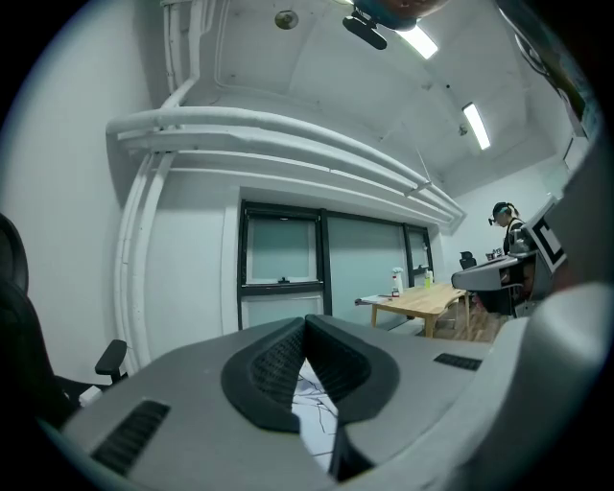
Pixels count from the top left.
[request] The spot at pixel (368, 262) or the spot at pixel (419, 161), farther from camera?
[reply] the spot at pixel (419, 161)
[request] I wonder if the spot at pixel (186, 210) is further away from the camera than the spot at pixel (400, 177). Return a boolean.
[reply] false
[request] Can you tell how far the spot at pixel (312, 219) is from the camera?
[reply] 1.62 m
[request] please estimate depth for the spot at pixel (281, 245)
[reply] 1.49 m
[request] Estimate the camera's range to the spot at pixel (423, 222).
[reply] 2.28 m
